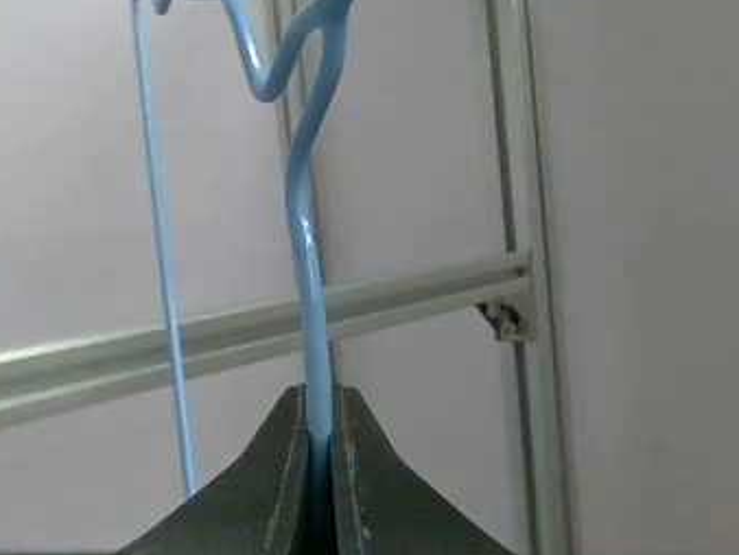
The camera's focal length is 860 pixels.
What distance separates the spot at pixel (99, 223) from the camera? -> That's 782 mm.
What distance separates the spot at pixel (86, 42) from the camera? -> That's 777 mm.
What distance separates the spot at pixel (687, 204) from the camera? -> That's 658 mm.
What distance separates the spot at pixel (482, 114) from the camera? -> That's 679 mm.
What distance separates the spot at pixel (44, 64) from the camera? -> That's 747 mm.
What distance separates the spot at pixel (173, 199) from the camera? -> That's 842 mm.
